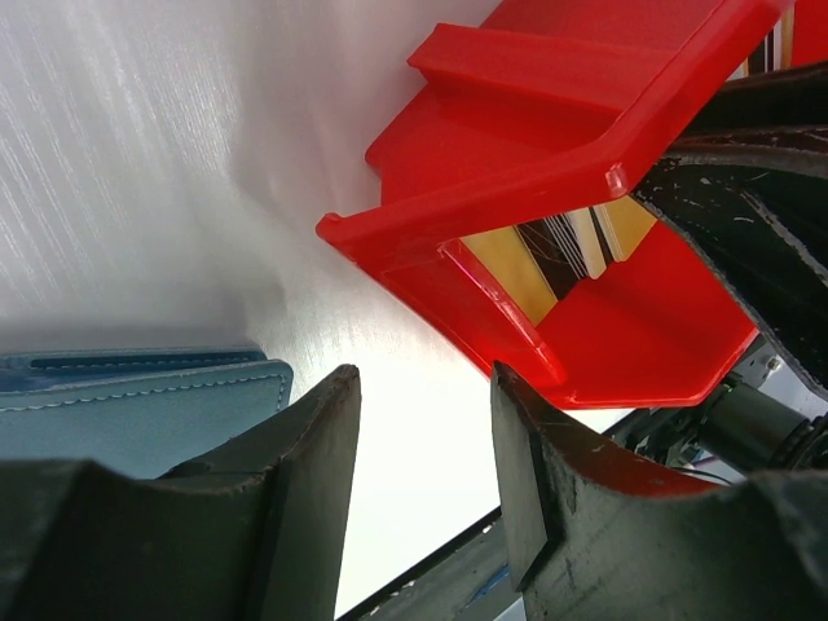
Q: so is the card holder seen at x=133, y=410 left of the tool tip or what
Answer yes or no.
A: Yes.
